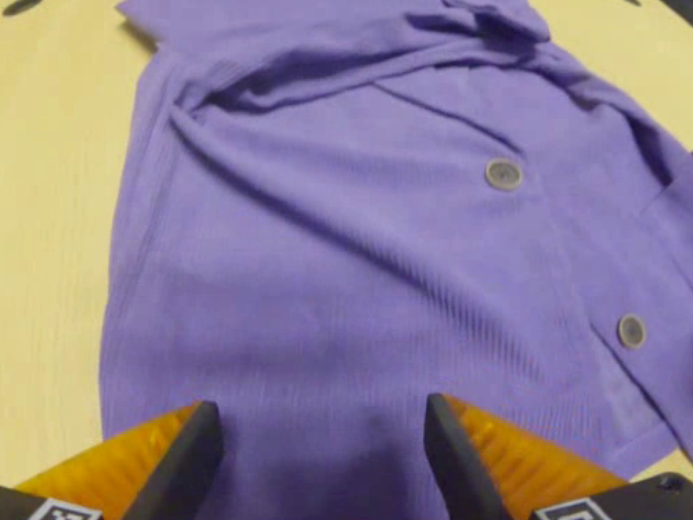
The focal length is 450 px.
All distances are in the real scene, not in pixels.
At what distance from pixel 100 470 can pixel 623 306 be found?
252mm

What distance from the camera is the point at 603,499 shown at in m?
0.07

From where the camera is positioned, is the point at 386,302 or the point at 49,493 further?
the point at 386,302

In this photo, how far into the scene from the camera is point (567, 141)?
0.27m

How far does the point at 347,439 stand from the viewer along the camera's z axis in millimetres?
170

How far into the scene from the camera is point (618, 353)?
19.9cm

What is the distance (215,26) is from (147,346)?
0.833 feet

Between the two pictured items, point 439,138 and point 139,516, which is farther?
point 439,138

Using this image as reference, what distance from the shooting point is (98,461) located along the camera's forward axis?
9.6cm

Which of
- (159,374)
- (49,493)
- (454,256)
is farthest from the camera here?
(454,256)

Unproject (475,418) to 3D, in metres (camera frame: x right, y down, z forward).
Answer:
(0.042, 0.058, 0.131)

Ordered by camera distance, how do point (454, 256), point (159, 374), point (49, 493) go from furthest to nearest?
point (454, 256), point (159, 374), point (49, 493)

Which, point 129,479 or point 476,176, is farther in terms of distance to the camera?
point 476,176

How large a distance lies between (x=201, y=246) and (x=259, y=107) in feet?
0.38

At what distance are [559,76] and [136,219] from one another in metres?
0.32

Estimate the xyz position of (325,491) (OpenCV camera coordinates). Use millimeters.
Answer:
(-7, 108, 158)

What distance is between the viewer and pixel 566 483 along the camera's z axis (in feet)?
0.28

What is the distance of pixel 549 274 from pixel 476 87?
6.48 inches

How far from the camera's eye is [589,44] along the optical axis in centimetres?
37.0

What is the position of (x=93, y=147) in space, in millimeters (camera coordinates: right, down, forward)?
(-161, -79, 239)

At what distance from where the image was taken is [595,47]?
0.37 metres

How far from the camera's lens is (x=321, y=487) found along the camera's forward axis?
0.521 feet

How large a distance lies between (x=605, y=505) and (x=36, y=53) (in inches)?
19.15
